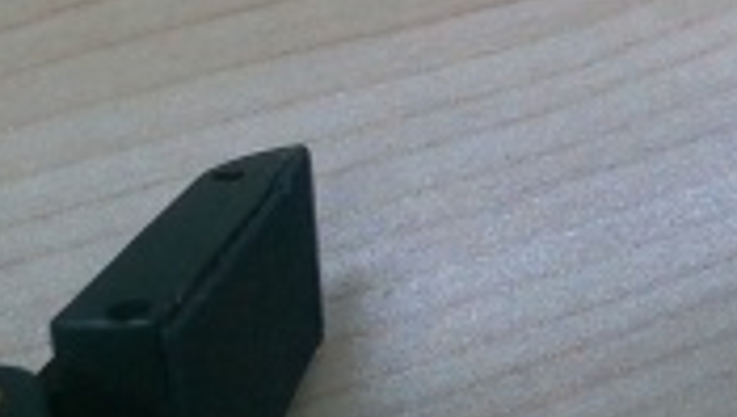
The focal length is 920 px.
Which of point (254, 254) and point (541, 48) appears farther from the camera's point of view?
point (541, 48)

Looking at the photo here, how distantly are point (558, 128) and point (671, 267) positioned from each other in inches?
0.96

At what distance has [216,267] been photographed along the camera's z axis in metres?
0.07

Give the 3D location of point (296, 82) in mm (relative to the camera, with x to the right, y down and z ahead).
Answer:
(-9, -18, 130)

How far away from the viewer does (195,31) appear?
0.445 feet

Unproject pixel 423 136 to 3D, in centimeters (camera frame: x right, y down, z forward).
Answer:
(0.8, -1.0, 12.3)

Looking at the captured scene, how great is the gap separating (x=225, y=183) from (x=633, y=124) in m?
0.06

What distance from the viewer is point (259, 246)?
3.16 inches

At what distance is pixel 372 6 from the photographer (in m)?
0.13

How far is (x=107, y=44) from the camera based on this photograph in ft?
0.45

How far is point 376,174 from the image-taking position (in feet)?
0.40

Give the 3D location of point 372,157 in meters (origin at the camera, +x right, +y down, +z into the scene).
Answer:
(0.001, -0.007, 0.123)

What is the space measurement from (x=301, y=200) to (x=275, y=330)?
13 mm

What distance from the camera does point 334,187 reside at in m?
0.12

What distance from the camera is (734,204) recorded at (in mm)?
112

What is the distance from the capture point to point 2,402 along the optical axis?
6.7 centimetres

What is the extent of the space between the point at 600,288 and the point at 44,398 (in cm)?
6.6

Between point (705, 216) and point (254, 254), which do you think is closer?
point (254, 254)

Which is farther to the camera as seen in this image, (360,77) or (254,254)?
(360,77)

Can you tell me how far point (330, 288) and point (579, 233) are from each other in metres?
0.03
